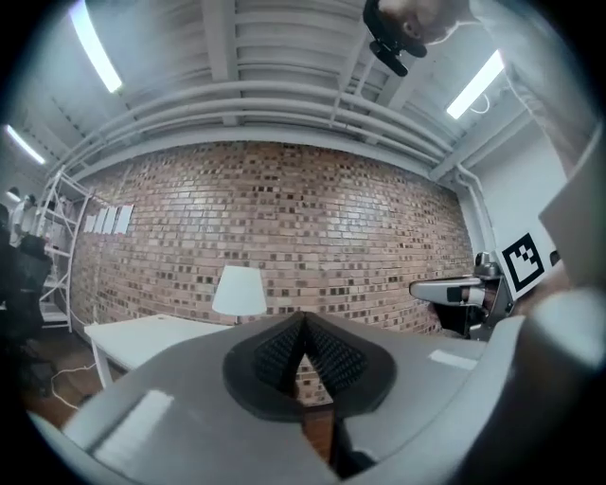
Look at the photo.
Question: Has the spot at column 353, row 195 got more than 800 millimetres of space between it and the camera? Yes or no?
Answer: Yes

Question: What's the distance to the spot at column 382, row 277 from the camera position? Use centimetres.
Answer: Roughly 106.0 centimetres

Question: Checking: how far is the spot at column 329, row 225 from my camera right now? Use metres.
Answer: Roughly 1.104 metres

